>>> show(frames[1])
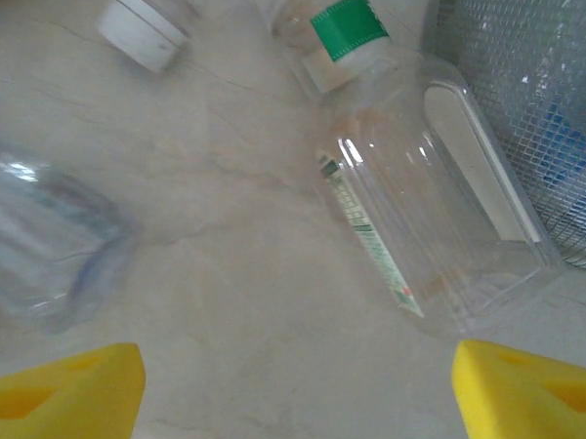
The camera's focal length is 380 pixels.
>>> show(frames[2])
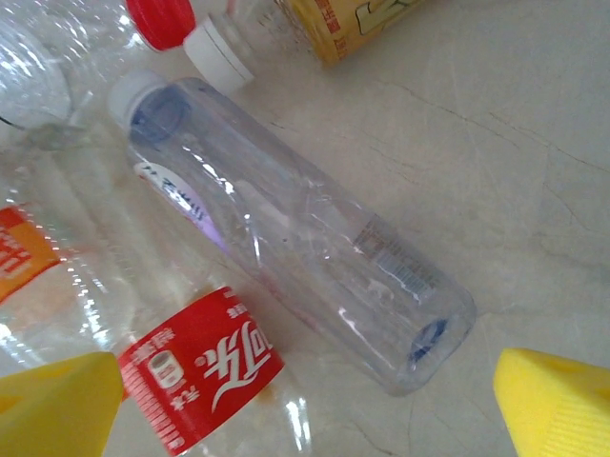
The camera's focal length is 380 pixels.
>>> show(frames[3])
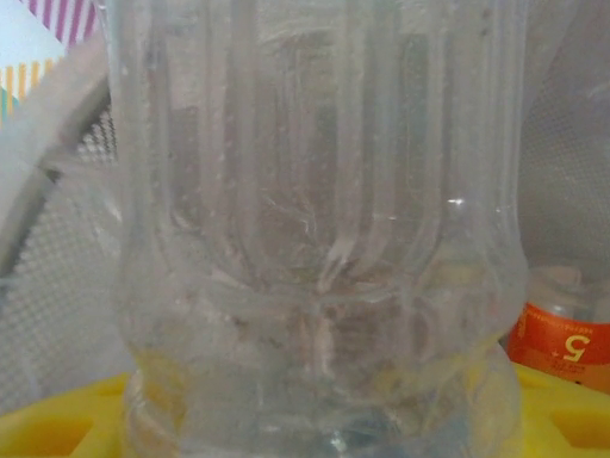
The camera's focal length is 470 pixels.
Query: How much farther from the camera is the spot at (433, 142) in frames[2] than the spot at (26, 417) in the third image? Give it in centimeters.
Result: 10.5
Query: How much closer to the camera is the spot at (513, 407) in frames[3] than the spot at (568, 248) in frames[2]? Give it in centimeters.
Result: 9.1
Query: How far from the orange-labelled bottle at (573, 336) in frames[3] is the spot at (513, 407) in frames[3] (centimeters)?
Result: 18.4
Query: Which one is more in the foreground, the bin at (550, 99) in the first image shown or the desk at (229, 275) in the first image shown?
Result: bin
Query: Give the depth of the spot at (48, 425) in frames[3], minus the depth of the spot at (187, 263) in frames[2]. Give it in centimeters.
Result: -13.9
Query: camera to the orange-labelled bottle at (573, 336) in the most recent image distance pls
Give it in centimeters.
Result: 22.7
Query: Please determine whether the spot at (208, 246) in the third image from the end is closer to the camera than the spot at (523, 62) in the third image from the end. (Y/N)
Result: N
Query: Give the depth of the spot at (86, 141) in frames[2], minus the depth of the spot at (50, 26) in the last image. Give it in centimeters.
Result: -10.0
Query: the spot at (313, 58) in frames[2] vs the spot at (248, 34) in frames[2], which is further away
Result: spot at (313, 58) in frames[2]
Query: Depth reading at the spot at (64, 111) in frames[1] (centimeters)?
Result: 17.5
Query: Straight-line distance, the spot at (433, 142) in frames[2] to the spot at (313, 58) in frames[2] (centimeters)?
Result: 7.4
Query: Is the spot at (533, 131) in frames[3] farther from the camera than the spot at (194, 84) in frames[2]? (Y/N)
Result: Y
